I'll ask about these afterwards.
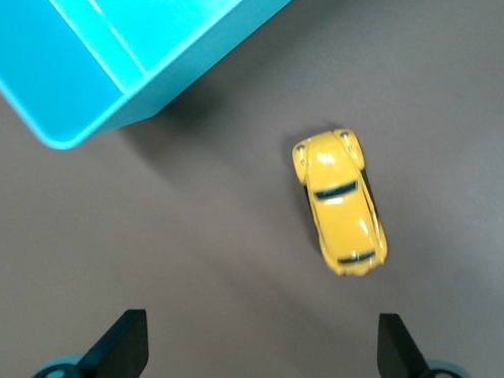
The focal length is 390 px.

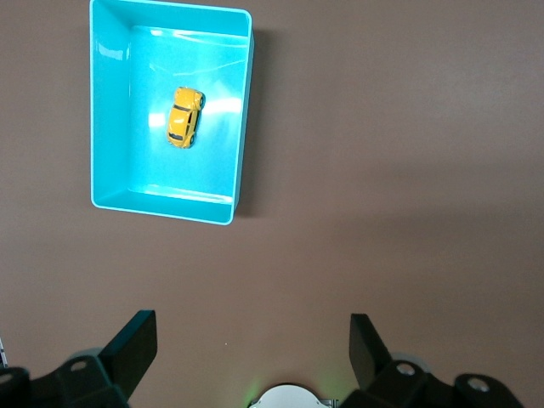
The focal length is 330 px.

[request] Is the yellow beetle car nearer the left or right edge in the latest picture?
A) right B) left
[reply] B
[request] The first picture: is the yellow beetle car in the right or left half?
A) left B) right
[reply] B
